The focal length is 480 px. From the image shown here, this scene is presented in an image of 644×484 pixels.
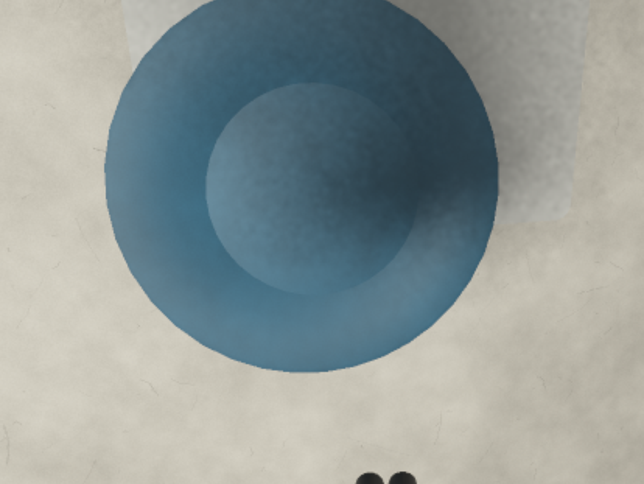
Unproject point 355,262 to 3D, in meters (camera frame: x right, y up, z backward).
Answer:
(0.020, -0.012, -0.283)

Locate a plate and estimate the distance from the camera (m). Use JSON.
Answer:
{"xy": [301, 176], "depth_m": 0.268}

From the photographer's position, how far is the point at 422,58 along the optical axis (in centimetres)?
25.0

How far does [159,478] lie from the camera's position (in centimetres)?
31.0

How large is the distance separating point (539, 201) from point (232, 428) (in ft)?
0.783

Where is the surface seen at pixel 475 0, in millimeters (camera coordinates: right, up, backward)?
(83, 130, -260)

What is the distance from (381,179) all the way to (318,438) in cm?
17.3

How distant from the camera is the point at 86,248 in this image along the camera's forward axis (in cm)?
27.4

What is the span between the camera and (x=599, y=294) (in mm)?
314

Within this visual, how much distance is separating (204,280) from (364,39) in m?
0.150

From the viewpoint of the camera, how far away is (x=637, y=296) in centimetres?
31.7

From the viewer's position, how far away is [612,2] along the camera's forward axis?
10.59 inches

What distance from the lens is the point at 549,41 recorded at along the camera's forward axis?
26.8 cm

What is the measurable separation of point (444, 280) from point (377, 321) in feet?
0.153

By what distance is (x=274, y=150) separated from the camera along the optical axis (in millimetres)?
264
